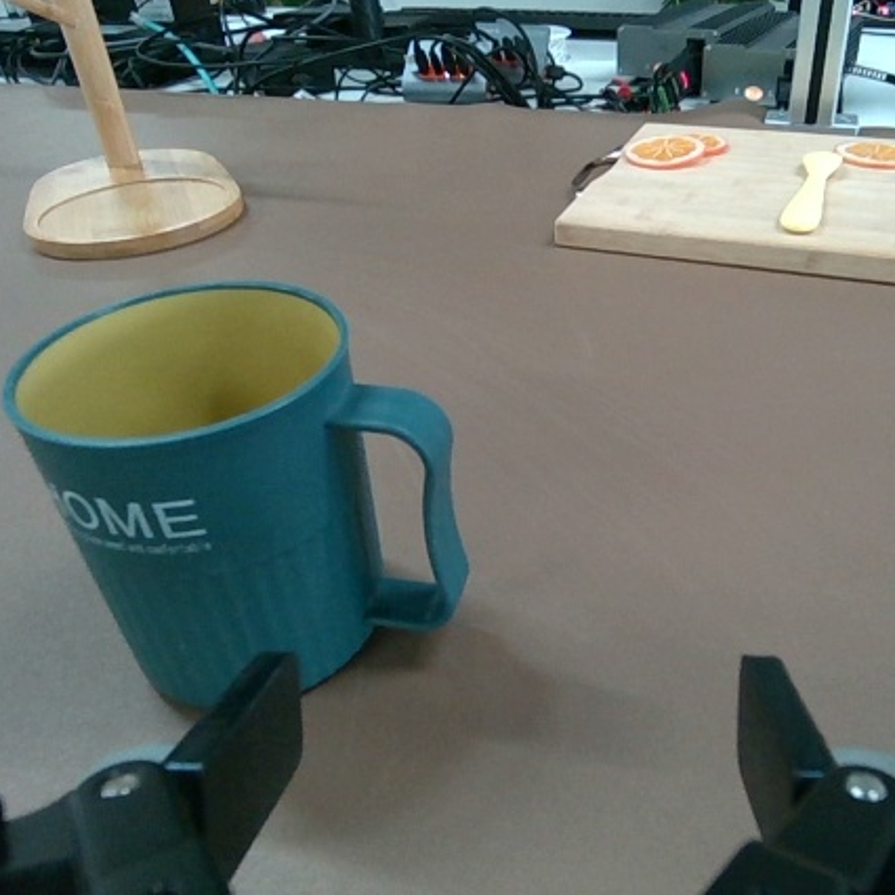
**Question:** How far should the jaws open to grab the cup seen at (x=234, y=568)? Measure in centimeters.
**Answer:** 9

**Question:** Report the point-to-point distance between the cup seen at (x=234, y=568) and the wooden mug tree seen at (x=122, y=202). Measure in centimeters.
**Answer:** 47

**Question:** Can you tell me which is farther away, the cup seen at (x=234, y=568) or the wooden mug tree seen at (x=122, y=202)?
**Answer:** wooden mug tree

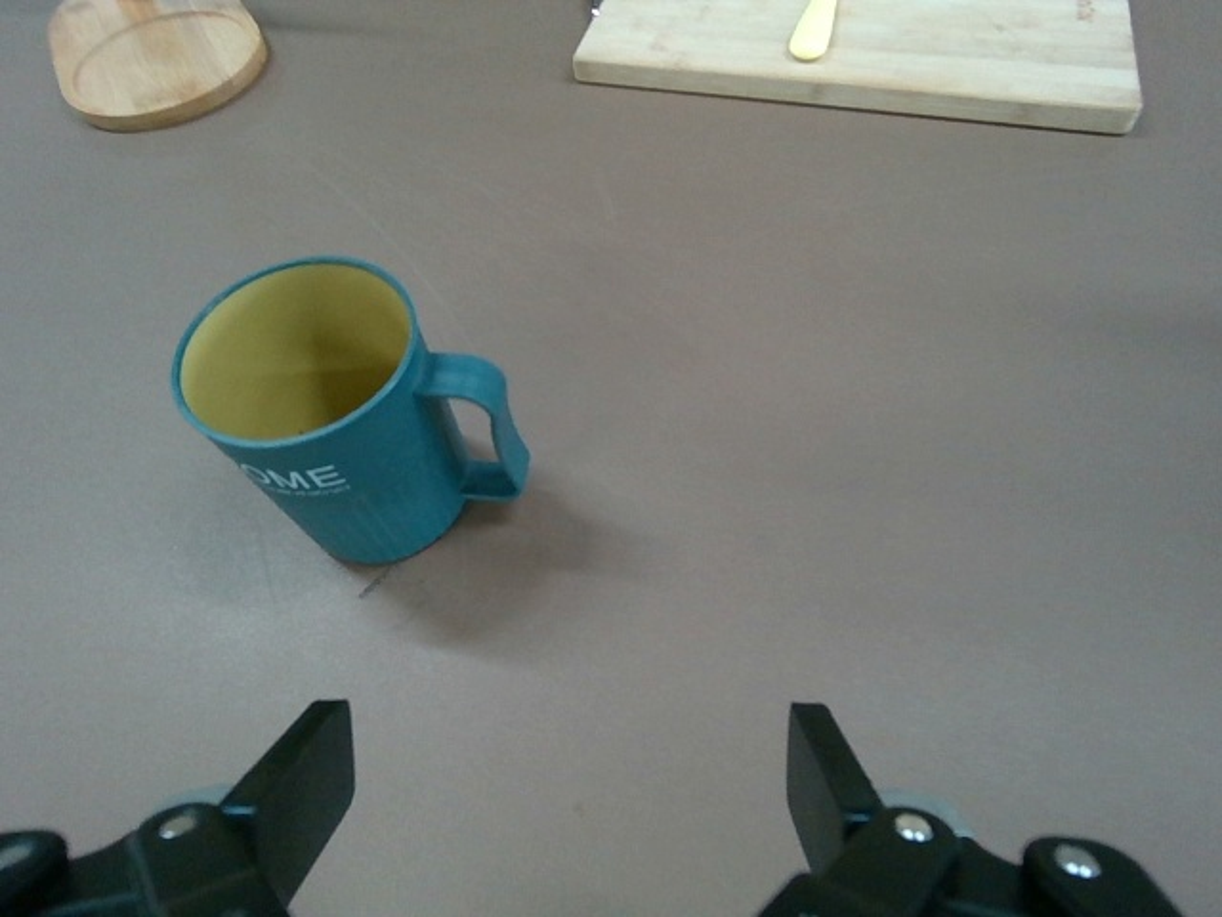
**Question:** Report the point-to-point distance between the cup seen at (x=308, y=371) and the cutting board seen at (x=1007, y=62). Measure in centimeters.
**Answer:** 43

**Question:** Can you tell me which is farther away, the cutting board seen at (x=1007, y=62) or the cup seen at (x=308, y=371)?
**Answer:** cutting board

